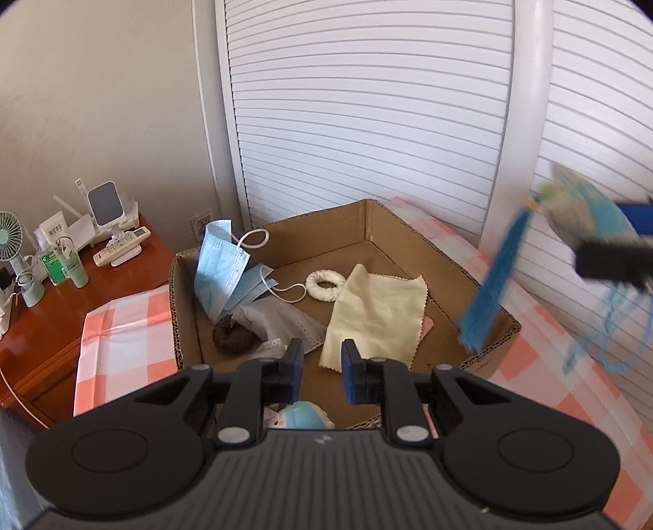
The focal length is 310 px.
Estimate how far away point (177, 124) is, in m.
0.70
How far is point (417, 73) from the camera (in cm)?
37.3
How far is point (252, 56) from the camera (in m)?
0.58
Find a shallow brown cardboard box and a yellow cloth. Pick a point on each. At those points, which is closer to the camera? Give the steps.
Shallow brown cardboard box: at (363, 232), depth ≈ 39.9 cm
Yellow cloth: at (379, 312), depth ≈ 29.5 cm
Depths: 29.5 < 39.9
Answer: yellow cloth
